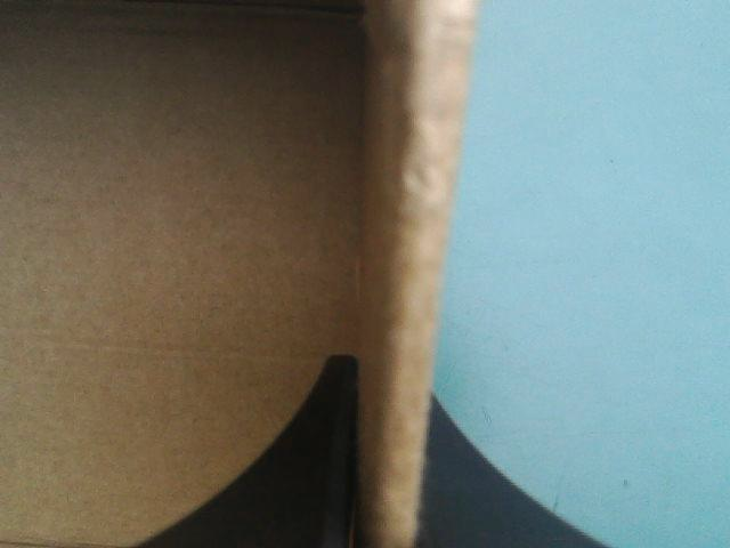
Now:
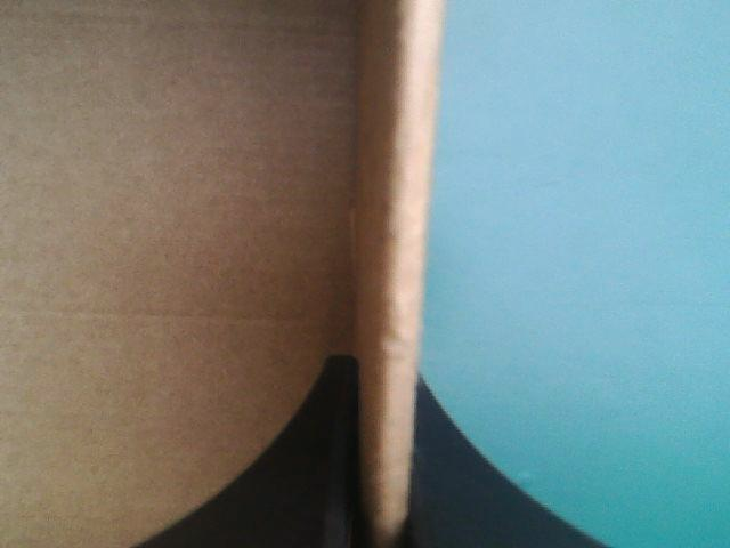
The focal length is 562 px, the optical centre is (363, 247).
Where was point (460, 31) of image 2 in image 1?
[556, 187]
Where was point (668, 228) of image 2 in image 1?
[715, 294]
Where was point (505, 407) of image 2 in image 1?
[621, 421]
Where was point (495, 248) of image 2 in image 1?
[597, 312]
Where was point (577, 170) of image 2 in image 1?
[644, 260]
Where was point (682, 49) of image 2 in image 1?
[699, 184]
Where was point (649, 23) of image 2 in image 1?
[674, 172]
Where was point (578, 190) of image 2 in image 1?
[647, 272]
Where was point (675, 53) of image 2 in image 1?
[695, 186]
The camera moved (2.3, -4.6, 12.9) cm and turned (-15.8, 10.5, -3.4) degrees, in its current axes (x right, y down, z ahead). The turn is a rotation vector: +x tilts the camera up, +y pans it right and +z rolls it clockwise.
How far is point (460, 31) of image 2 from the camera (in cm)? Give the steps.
Same point in image 1: (556, 187)
Lens distortion: small
Without the rotation = (556, 187) rotated by (15.8, -10.5, 3.4) degrees = (463, 37)
Parallax in y = 37 - 31 = 6 px, too small to triangulate
Depth by eye ≈ 17.8 cm
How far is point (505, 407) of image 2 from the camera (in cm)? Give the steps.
Same point in image 1: (621, 421)
Lens distortion: small
Without the rotation = (621, 421) rotated by (15.8, -10.5, 3.4) degrees = (491, 265)
Parallax in y = 265 - 407 = -142 px
Pixels from centre = 265 - 247 = 18 px
Depth = (focal length * move down - pixels from centre * move ahead) / parallax = (562 * (-4.6) - 18 * 12.9) / (-142) = (-2585.2 - 232.2) / (-142) = -2817.4 / (-142) = 19.8 cm
